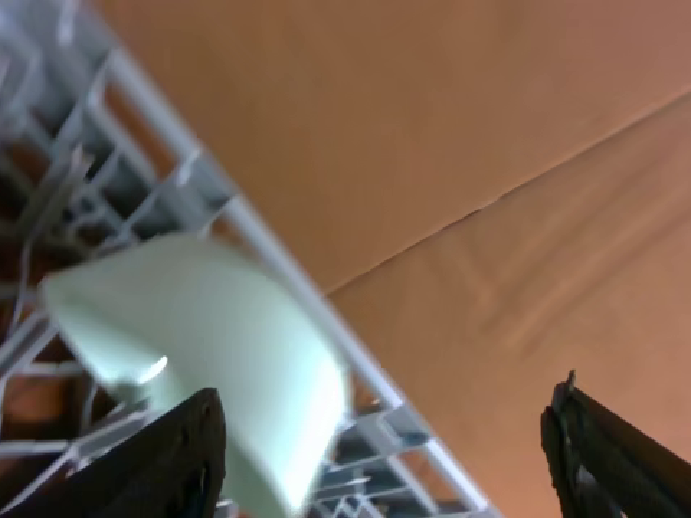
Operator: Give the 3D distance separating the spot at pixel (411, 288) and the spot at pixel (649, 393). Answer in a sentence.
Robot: The vector from the spot at pixel (411, 288) to the spot at pixel (649, 393) has a length of 6.9 in.
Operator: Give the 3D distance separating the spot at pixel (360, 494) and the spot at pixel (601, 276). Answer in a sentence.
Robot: The vector from the spot at pixel (360, 494) to the spot at pixel (601, 276) has a length of 8.8 in.
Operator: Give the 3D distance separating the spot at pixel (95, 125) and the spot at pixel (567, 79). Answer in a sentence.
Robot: The vector from the spot at pixel (95, 125) to the spot at pixel (567, 79) has a length of 10.5 in.
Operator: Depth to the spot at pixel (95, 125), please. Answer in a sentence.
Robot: The camera sees the spot at pixel (95, 125) at a depth of 11.0 in.
